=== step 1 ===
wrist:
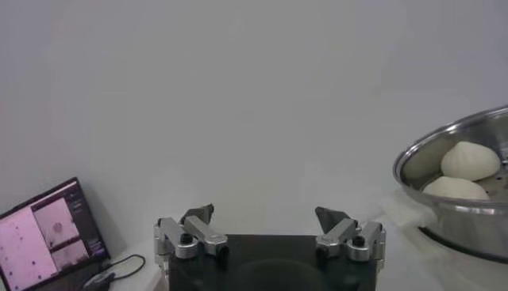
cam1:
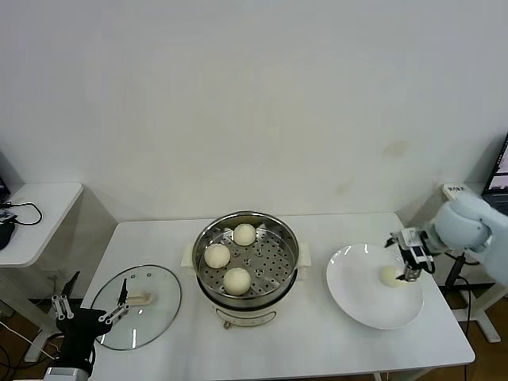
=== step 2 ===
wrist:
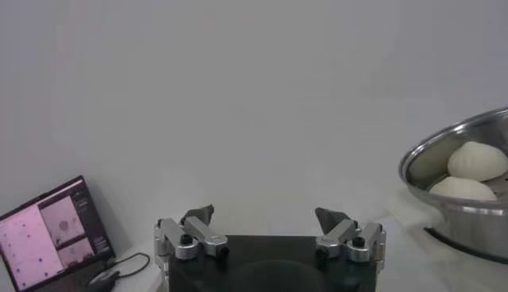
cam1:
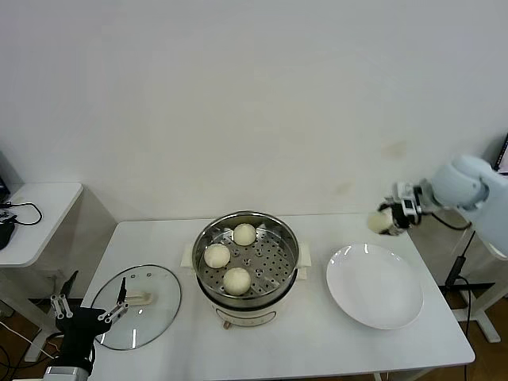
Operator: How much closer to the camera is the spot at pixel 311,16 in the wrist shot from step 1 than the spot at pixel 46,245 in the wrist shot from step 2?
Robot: 5.1 inches
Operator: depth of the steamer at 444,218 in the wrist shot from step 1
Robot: 12.0 inches
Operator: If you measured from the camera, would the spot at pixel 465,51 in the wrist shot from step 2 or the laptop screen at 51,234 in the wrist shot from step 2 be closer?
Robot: the spot at pixel 465,51 in the wrist shot from step 2
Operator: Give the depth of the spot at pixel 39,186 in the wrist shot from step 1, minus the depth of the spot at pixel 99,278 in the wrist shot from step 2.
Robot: 6.1 inches
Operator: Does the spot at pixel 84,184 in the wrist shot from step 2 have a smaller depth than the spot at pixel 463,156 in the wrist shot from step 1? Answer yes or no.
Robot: no
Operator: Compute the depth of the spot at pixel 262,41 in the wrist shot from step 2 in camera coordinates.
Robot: 25.4 inches
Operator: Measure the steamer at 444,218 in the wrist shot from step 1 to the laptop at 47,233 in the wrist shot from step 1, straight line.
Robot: 37.1 inches
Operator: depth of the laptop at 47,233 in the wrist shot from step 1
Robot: 29.2 inches
